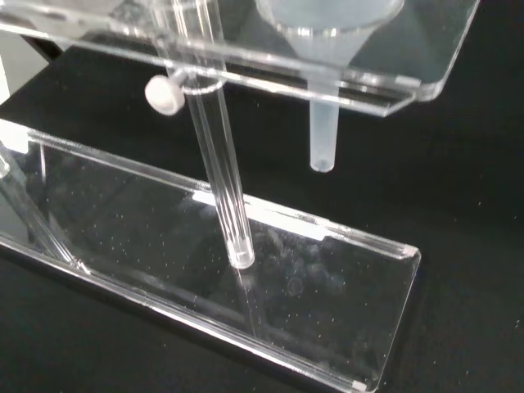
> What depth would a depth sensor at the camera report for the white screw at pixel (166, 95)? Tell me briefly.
Looks like 181 millimeters.
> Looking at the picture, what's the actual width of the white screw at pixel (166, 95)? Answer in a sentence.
It measures about 13 millimeters.
